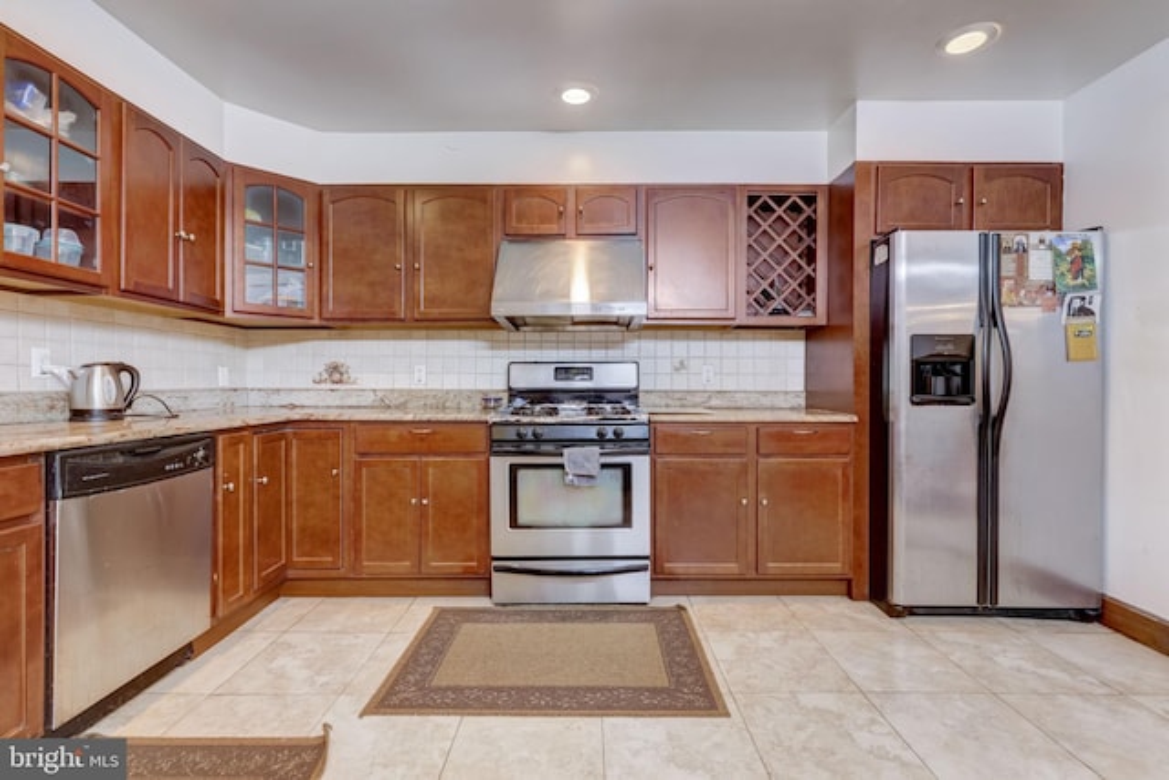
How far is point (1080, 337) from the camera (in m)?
2.578
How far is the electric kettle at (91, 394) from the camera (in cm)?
227.3
